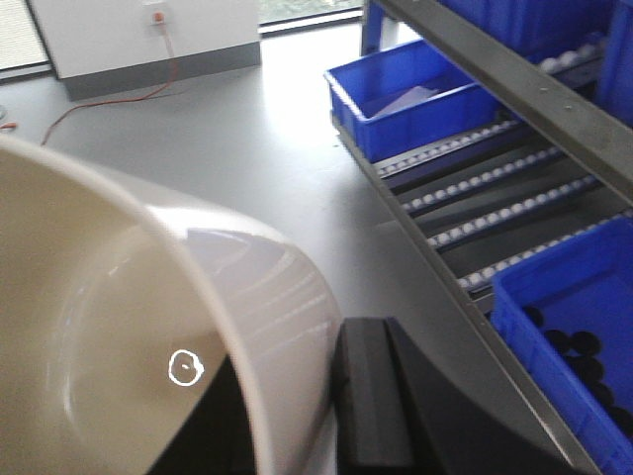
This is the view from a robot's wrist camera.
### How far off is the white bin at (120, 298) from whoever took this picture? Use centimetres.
Approximately 15.9 centimeters.

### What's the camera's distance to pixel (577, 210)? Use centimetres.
Approximately 138.0 centimeters.

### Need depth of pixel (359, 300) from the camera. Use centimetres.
Approximately 134.2 centimeters.

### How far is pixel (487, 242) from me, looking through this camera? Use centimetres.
Approximately 132.1 centimeters.

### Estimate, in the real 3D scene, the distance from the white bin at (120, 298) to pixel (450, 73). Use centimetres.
Approximately 165.6 centimeters.

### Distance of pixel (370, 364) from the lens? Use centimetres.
Approximately 9.6 centimeters.

